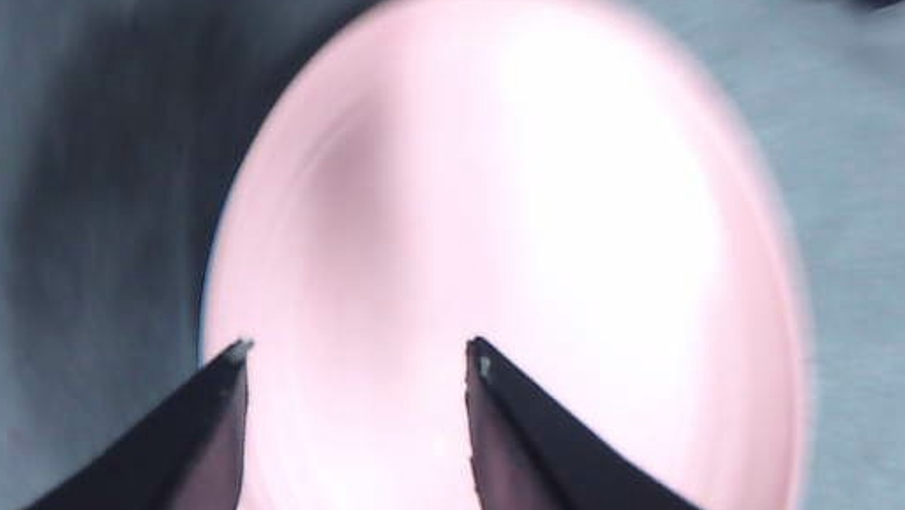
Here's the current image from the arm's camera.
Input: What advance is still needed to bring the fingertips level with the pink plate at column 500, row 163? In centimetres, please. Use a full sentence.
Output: The fingertips would draw level with the pink plate at column 500, row 163 after a forward move of 13.3 centimetres.
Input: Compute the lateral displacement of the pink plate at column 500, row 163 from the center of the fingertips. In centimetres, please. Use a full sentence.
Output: The side offset from the fingertips to the pink plate at column 500, row 163 works out to 4.3 centimetres to the right.
